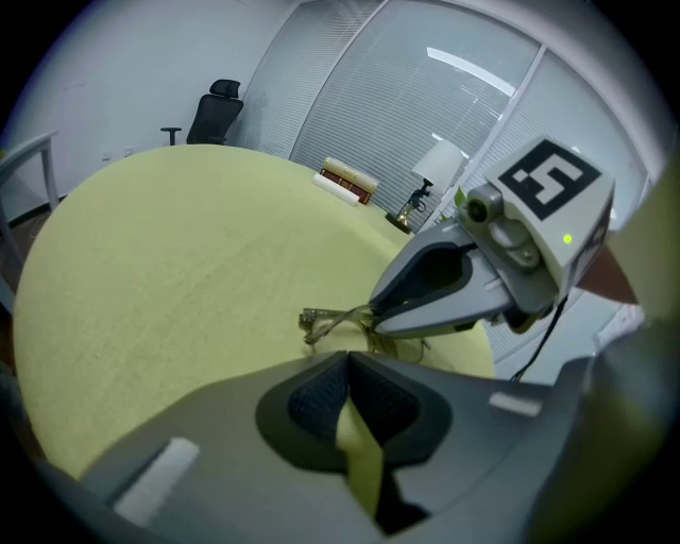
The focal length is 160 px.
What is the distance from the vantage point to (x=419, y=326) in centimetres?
10.4

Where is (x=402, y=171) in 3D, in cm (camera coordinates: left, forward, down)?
(-32.8, 77.7, -55.0)

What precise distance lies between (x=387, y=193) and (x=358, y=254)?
767 millimetres

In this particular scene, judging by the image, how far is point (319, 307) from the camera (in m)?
0.15

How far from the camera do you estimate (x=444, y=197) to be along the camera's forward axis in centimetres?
71.7

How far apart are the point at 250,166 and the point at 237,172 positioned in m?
0.09

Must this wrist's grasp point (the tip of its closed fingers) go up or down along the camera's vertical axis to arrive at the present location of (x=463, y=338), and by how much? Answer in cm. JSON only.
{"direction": "down", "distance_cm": 7.1}

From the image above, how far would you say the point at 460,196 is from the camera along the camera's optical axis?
0.39 metres

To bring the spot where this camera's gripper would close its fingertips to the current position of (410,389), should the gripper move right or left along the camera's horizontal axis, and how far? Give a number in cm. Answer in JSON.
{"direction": "right", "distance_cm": 2.0}

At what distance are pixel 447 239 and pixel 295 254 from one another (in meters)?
0.16

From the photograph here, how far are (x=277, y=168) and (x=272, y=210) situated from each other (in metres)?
0.33

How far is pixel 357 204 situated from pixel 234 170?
1.311 feet

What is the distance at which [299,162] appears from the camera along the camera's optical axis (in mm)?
1043

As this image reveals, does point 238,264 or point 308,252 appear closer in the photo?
point 238,264

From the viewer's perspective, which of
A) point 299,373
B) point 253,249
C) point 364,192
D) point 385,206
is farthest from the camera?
point 385,206

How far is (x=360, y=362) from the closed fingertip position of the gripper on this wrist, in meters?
0.02

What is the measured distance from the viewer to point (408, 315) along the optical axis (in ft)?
0.37

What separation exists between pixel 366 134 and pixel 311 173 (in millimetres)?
520

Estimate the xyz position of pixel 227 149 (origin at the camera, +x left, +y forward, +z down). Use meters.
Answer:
(0.393, 0.398, -0.415)

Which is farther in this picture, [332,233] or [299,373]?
[332,233]

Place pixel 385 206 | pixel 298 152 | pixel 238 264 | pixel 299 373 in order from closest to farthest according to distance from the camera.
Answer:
pixel 299 373, pixel 238 264, pixel 385 206, pixel 298 152

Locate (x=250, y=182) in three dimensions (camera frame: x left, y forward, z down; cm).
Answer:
(18.8, 27.5, -18.0)

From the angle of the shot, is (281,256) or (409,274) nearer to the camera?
(409,274)

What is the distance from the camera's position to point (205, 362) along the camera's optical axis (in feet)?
0.24

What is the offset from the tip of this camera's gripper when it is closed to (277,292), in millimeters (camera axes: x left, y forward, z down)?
(66, 26, -34)

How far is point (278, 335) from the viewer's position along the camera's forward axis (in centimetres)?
11.0

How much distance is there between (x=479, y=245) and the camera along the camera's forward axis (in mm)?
97
